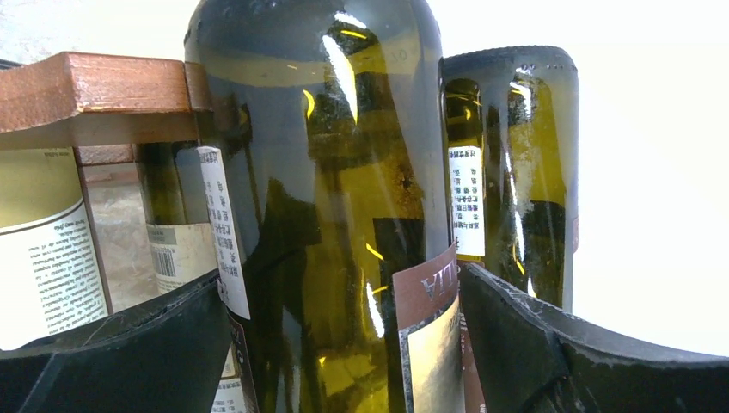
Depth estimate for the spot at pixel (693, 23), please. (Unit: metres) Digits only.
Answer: 0.355
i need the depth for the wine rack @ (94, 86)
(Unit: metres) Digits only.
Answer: 0.090
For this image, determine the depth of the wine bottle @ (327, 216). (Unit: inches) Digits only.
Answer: 3.5
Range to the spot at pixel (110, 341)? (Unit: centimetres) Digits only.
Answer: 7.3
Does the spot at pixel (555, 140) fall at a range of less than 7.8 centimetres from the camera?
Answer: no
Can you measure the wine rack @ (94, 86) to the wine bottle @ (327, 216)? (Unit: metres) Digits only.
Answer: 0.066
